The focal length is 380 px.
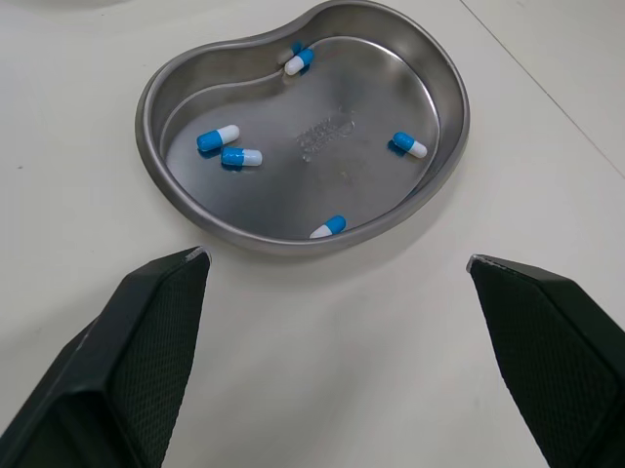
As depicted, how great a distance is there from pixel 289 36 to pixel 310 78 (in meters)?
0.025

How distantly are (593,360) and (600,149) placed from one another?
26.7 centimetres

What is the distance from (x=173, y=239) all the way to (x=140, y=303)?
101mm

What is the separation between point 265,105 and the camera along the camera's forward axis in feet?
0.646

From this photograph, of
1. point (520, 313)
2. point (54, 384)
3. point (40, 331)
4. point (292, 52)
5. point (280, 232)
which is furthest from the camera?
point (292, 52)

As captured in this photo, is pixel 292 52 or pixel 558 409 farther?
pixel 292 52

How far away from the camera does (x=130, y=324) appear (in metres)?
0.061

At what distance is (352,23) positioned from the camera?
217 mm

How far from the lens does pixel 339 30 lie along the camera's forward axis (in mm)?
218

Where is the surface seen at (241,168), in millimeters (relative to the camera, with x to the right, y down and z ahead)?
(-35, -33, 181)

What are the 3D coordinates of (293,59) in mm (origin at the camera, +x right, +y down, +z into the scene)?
(-11, -95, 202)

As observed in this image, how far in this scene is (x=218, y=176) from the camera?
0.176 metres

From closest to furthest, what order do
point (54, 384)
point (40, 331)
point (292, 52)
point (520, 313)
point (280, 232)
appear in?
point (54, 384) → point (520, 313) → point (40, 331) → point (280, 232) → point (292, 52)

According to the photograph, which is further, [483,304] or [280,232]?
[280,232]

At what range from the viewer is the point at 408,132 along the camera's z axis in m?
0.218

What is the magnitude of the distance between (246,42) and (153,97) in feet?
0.180

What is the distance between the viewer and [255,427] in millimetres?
137

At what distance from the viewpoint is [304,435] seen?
0.144 m

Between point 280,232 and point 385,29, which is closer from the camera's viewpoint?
point 280,232

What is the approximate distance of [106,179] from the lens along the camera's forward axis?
0.533 feet

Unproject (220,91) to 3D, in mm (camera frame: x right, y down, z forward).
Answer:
(-47, -74, 191)

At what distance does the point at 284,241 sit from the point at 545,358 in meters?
0.095
